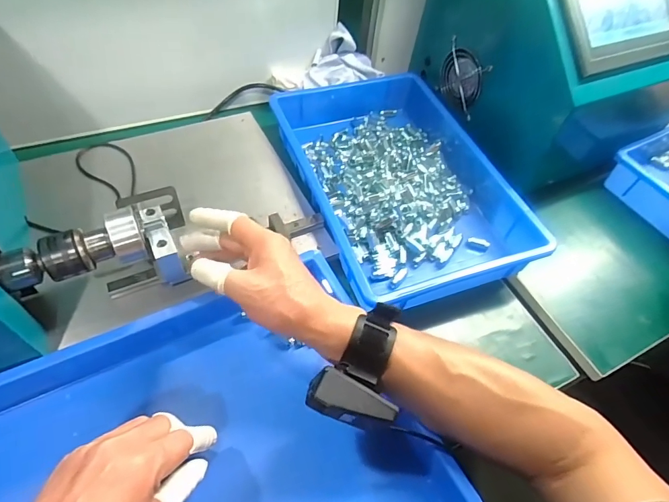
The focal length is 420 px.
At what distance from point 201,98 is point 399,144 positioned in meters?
0.30

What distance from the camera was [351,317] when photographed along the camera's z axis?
0.35 meters

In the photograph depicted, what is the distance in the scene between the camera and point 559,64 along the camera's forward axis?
1.522 feet

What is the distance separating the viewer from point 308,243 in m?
0.49

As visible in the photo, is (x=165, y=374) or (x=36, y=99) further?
(x=36, y=99)

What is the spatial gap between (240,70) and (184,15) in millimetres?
103

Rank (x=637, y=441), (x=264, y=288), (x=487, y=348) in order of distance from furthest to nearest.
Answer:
1. (x=637, y=441)
2. (x=487, y=348)
3. (x=264, y=288)

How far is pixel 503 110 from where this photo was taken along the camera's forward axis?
557 mm

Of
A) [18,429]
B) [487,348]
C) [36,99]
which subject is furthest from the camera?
[36,99]

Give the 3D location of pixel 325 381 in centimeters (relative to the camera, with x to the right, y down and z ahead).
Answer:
(-0.8, 11.2, 35.6)

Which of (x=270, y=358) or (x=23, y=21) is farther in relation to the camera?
(x=23, y=21)

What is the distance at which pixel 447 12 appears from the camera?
66.6 centimetres

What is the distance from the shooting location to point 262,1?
580 millimetres

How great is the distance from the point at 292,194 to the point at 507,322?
0.995 ft

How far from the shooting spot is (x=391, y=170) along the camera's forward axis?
0.55 meters

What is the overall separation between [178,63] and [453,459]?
589mm

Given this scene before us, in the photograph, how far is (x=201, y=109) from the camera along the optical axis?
633 millimetres

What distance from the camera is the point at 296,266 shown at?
35.6 centimetres

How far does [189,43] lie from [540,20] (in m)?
0.45

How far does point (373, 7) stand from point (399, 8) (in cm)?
4.1

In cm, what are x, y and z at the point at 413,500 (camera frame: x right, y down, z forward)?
(6.9, 21.7, 36.1)

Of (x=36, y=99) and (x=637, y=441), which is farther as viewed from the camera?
(x=637, y=441)

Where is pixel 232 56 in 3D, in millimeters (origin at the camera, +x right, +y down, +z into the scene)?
(-149, -284, 609)
